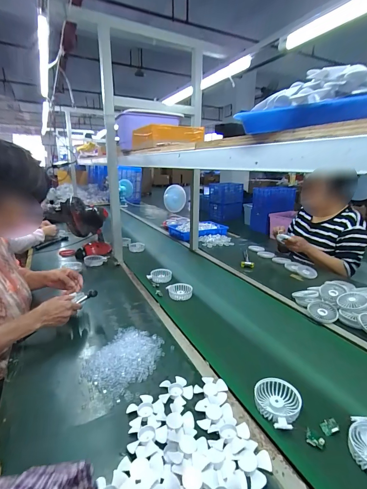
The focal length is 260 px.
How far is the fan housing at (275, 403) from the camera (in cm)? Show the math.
Opposite edges: (278, 378), (278, 429)
True size ≈ 10.2 cm
Size in the image = 429 - 378 = 51 px
Distance = focal length × true size / size in the image = 260 × 10.2 / 51 = 52.0 cm
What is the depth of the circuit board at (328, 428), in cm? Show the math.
Opposite edges: (324, 419), (332, 435)
True size ≈ 3.3 cm
Size in the image = √((332 - 324)² + (435 - 419)²) = 18 px
Distance = focal length × true size / size in the image = 260 × 3.3 / 18 = 47.7 cm
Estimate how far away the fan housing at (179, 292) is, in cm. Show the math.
Opposite edges: (166, 289), (192, 289)
True size ≈ 10.1 cm
Size in the image = 192 - 166 = 26 px
Distance = focal length × true size / size in the image = 260 × 10.1 / 26 = 101.0 cm
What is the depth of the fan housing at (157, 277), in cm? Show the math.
Opposite edges: (146, 276), (172, 274)
True size ≈ 11.2 cm
Size in the image = √((172 - 146)² + (276 - 274)²) = 26 px
Distance = focal length × true size / size in the image = 260 × 11.2 / 26 = 112.0 cm
